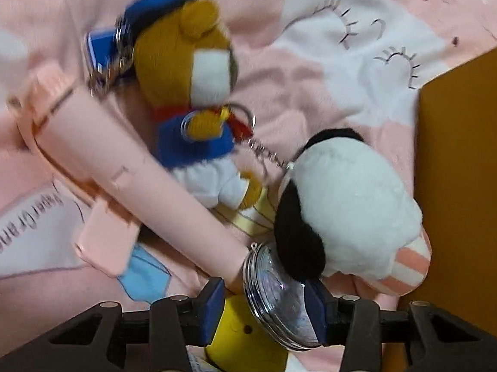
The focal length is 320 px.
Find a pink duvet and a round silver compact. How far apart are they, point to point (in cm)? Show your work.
Pink duvet: at (340, 16), depth ≈ 23.7 cm
Round silver compact: at (273, 295), depth ≈ 16.8 cm
Gap across the image ≈ 22.1 cm
Depth gap = 23.7 − 16.8 = 6.9 cm
Straight-line distance = √(gap across the image² + depth gap²) = √(22.1² + 6.9²) = 23.2 cm
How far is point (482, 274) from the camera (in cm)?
17.6
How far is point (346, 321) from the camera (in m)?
0.104
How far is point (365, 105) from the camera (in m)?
0.241
